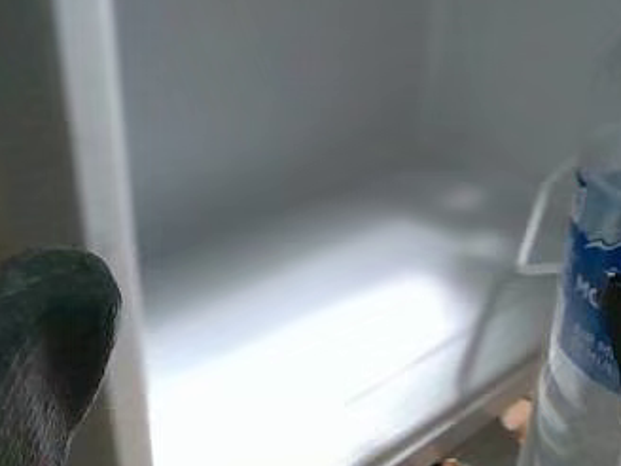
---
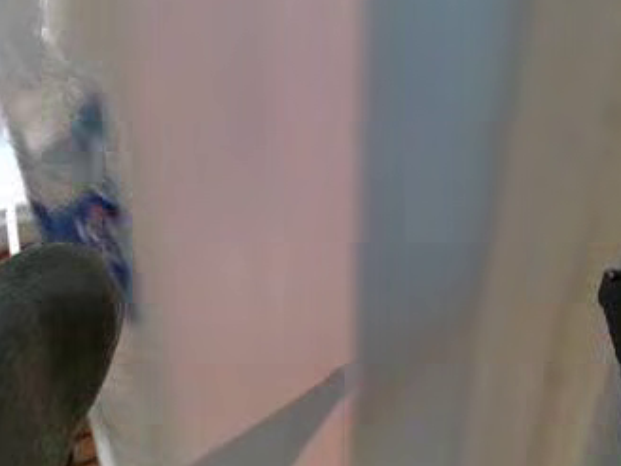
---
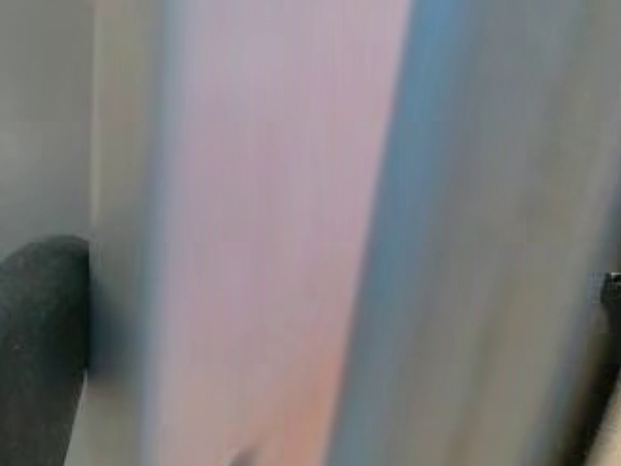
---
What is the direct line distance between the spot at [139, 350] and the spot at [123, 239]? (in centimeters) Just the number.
1.4
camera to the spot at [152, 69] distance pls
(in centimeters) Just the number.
7.9
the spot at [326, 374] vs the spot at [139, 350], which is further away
spot at [326, 374]
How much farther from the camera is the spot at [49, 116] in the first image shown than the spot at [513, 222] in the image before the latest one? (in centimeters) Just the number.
4.6
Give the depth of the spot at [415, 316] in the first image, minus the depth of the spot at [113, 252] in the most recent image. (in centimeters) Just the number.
32.8
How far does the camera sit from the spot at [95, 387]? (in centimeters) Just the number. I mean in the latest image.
9.5
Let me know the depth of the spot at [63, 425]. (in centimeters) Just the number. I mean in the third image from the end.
8.4
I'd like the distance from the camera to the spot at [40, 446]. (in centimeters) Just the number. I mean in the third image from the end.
7.7
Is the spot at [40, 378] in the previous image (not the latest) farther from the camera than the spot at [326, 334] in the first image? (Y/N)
N
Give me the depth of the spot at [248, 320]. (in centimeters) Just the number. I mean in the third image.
10.8
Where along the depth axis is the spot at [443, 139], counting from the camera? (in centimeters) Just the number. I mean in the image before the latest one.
11.3
